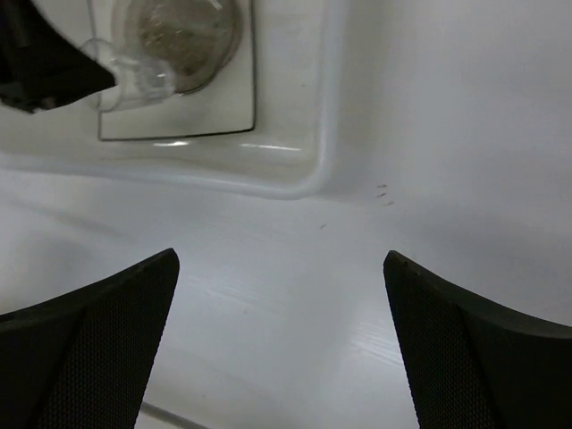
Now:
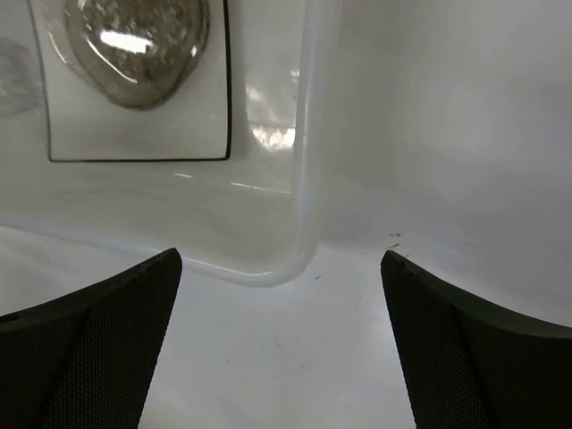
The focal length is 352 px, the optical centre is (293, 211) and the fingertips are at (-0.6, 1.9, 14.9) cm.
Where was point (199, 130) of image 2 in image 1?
[228, 110]
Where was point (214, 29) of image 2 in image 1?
[243, 35]
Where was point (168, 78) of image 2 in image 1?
[204, 72]
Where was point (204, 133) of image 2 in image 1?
[232, 113]
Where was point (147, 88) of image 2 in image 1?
[184, 81]
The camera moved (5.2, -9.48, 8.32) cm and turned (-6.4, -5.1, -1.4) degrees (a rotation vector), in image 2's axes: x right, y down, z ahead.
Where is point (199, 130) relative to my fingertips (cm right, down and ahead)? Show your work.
In image 1: (228, 110)
Lens distortion: small
Corrected for the turn = (228, 110) rotated by (6.4, 5.1, 1.4) degrees = (261, 66)
Shift in y = 66 - 130 = -64 px
Pixels from centre = 66 - 211 = -145 px
Depth = (focal length * move down - pixels from centre * move ahead) / shift = (352 * (-9.48) - (-145) * 8.32) / (-64) = (-3336.96 - (-1206.4)) / (-64) = -2130.56 / (-64) = 33.3 cm
Right of the camera: about -9.0 cm
Down from the camera: about -7.8 cm
From the fingertips = (right, down, depth) - fingertips = (-9.0, -7.8, 33.3) - (-0.6, 1.9, 14.9) = (-8.4, -9.7, 18.4) cm
If I closed now, would that point be between the fingertips? no
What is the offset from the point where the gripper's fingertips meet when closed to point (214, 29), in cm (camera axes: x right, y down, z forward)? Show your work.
In image 1: (243, 35)
Lens distortion: small
Corrected for the turn = (243, 35) rotated by (6.4, 5.1, 1.4) degrees = (277, -16)
Shift in x = 277 - 214 = 63 px
Pixels from centre = 277 - 293 = -16 px
Depth = (focal length * move right - pixels from centre * move ahead) / shift = (352 * 5.2 - (-16) * 8.32) / 63 = (1830.4 - (-133.12)) / 63 = 1963.52 / 63 = 31.2 cm
Right of the camera: about -7.1 cm
Down from the camera: about -16.4 cm
From the fingertips = (right, down, depth) - fingertips = (-7.1, -16.4, 31.2) - (-0.6, 1.9, 14.9) = (-6.5, -18.3, 16.3) cm
If I closed now, would that point be between the fingertips? no
